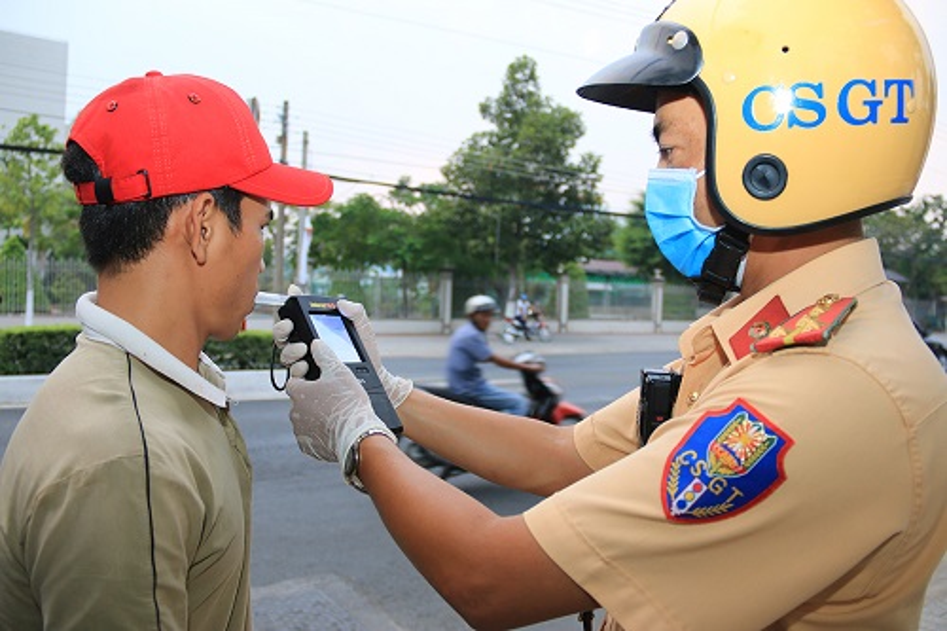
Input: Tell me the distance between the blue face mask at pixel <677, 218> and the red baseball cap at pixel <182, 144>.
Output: Approximately 49.4 cm.
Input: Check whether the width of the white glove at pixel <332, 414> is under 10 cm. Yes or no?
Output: Yes
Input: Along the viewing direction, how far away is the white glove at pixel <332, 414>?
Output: About 125.7 cm.
